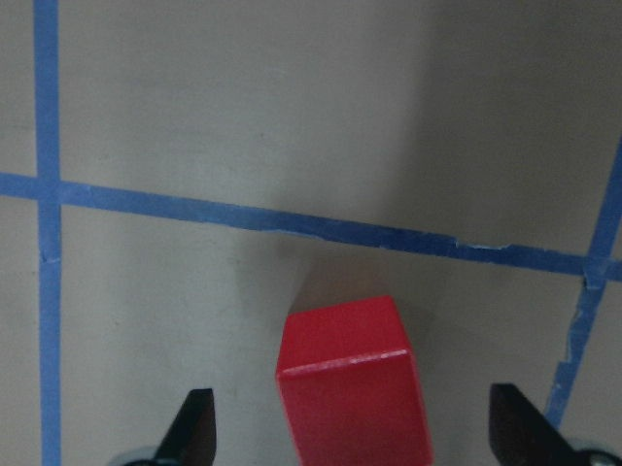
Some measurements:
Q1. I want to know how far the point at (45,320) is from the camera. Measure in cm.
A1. 20.6 centimetres

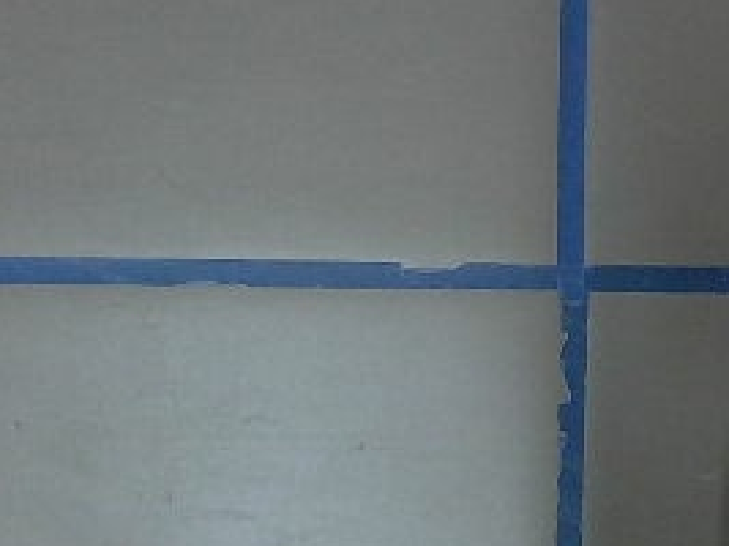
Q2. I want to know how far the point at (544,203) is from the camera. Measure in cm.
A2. 45.8 centimetres

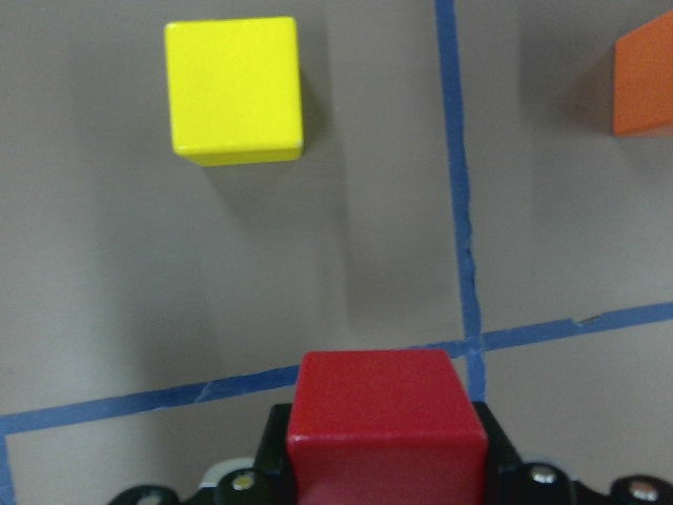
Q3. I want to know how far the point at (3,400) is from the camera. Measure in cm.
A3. 23.4 centimetres

